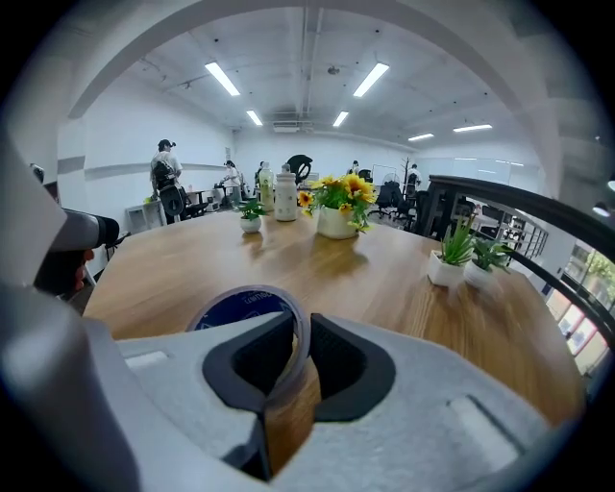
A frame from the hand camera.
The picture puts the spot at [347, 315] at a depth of 16 cm.
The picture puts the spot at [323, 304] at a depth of 18 cm.
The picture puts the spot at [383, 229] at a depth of 46 cm.
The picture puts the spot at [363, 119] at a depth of 383 cm.
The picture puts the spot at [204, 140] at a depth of 324 cm.
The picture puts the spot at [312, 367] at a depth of 11 cm.
